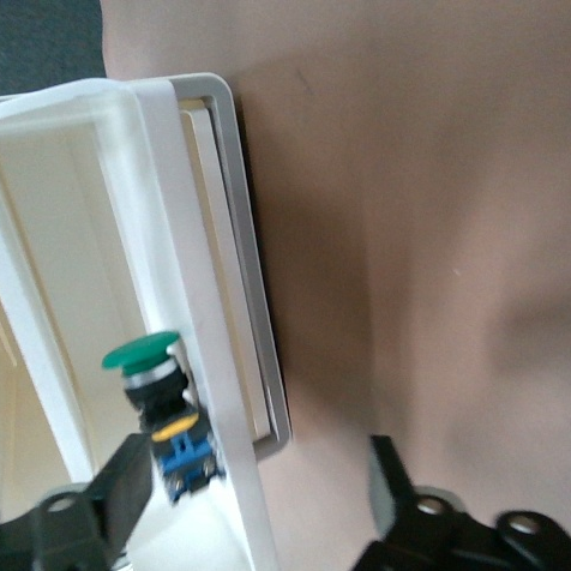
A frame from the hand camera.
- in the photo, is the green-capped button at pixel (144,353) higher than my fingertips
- yes
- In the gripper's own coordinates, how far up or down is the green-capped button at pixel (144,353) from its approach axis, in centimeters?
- 2.8 centimeters up
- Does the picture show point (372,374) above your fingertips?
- yes
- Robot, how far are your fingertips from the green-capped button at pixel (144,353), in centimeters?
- 8.8 centimeters
